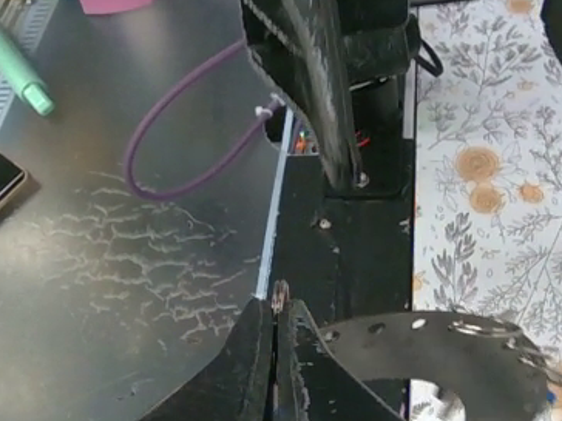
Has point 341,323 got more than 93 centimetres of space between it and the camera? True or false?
False.
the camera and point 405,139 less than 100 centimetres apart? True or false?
True.
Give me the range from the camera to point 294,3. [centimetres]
18.9 centimetres.
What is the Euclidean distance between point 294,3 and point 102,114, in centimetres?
59.3 centimetres.
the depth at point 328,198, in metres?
0.619 metres.
